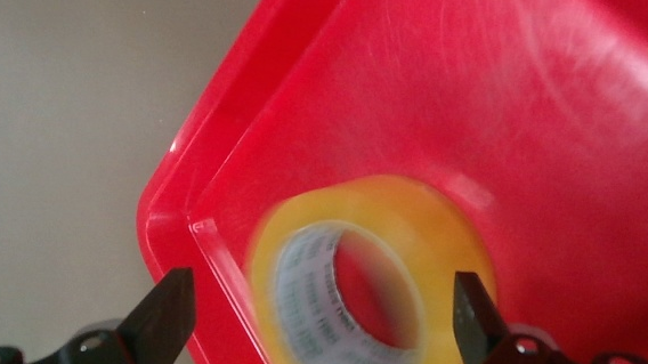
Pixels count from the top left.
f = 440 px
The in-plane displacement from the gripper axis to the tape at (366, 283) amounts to 0.7 inches to the right and 1.6 inches down.
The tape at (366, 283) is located 3.5 inches from the end effector's fingertips.
